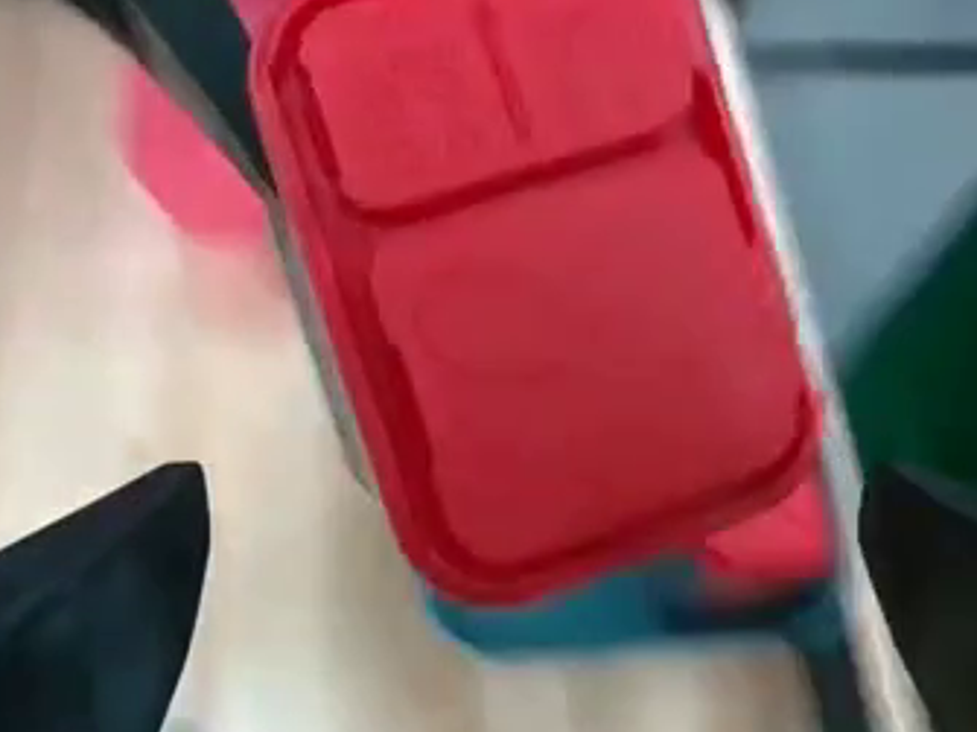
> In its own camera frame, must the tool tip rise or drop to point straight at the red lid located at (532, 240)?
up
